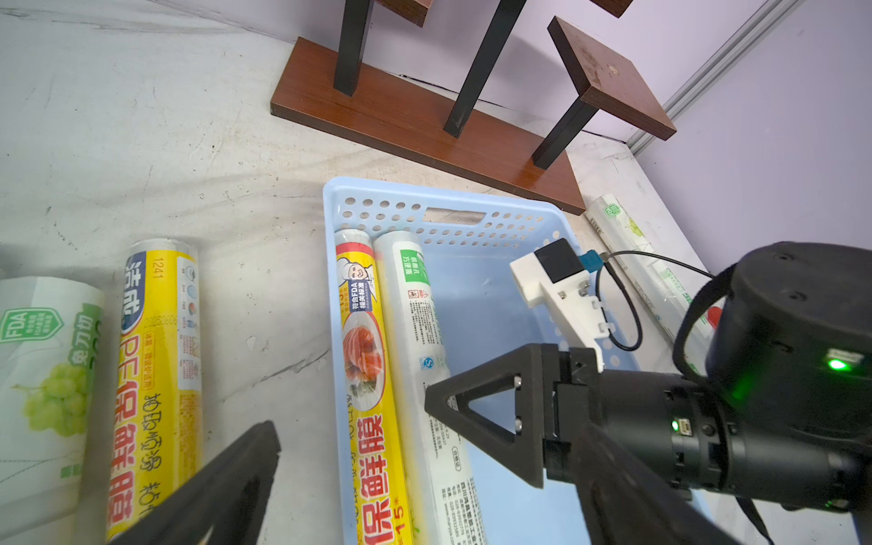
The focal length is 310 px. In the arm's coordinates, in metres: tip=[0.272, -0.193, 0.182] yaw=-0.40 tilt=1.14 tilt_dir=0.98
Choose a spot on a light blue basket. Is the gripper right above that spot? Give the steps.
Light blue basket: pixel (488, 322)
Going straight down, the gripper lands at: (351, 476)
Offset right in the picture ≈ 0.132 m
Offset up in the picture ≈ 0.136 m
Picture right, in the arm's axes = (cos(yaw), sin(yaw)) = (cos(-0.40), sin(-0.40)) = (0.921, -0.389)
Picture up, in the arm's axes = (-sin(yaw), cos(yaw)) = (0.389, 0.921)
Move = offset right × picture right + offset up × picture up = 0.132 × (0.921, -0.389) + 0.136 × (0.389, 0.921) = (0.174, 0.074) m
New position = tip + move = (0.272, -0.193) + (0.174, 0.074) = (0.446, -0.119) m
Distance to move = √(0.174² + 0.074²) = 0.189 m
Lined up (within 0.02 m)? 0.189 ≥ 0.02, so no
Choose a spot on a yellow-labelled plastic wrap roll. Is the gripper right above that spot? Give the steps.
Yellow-labelled plastic wrap roll: pixel (159, 409)
Going straight down, the gripper lands at: (351, 476)
Offset right in the picture ≈ -0.114 m
Offset up in the picture ≈ 0.028 m
Picture right, in the arm's axes = (cos(yaw), sin(yaw)) = (cos(-0.40), sin(-0.40)) = (0.921, -0.389)
Picture up, in the arm's axes = (-sin(yaw), cos(yaw)) = (0.389, 0.921)
Move = offset right × picture right + offset up × picture up = -0.114 × (0.921, -0.389) + 0.028 × (0.389, 0.921) = (-0.094, 0.070) m
New position = tip + move = (0.272, -0.193) + (-0.094, 0.070) = (0.178, -0.123) m
Distance to move = √((-0.094)² + 0.070²) = 0.117 m
Lined up (within 0.02 m)? 0.117 ≥ 0.02, so no
